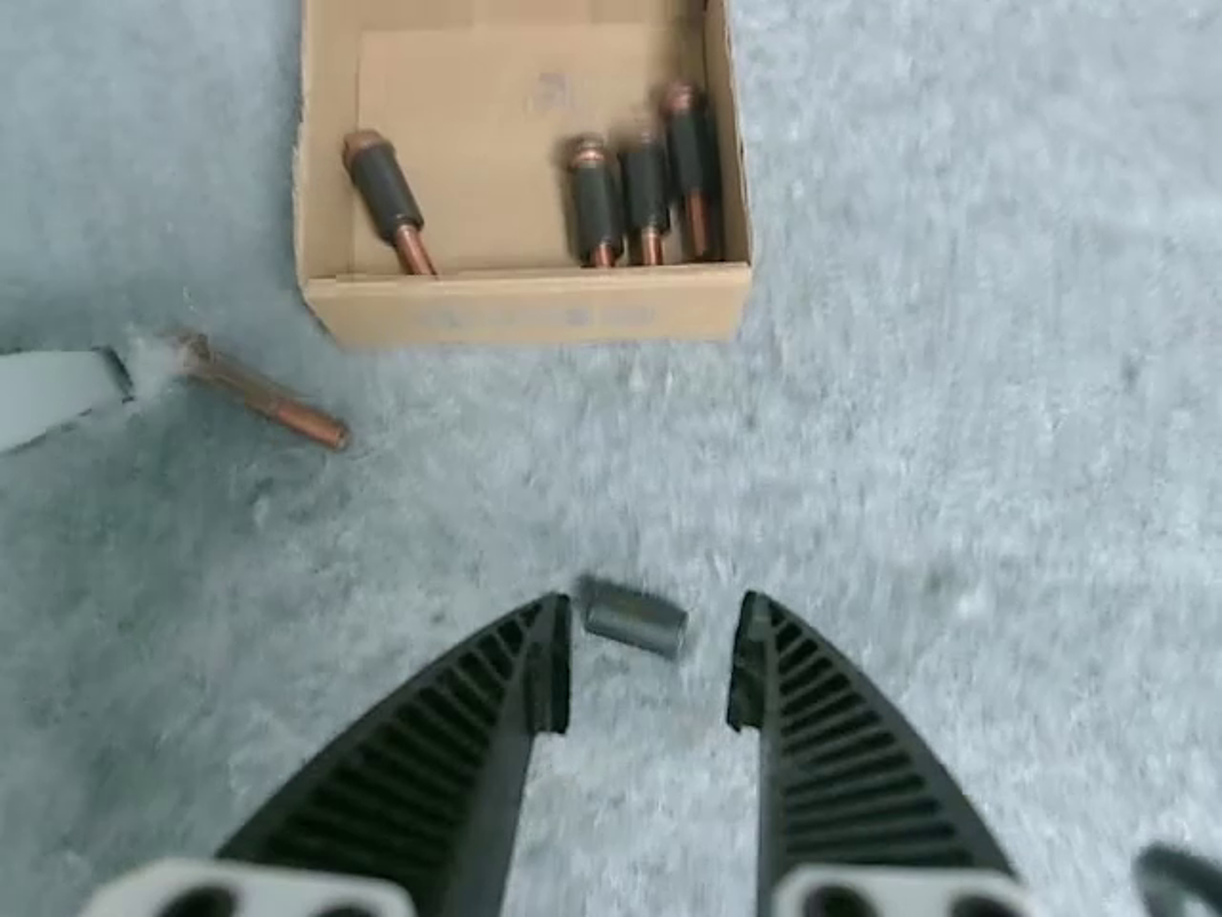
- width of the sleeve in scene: 0.019 m
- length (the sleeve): 0.042 m
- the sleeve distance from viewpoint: 0.297 m
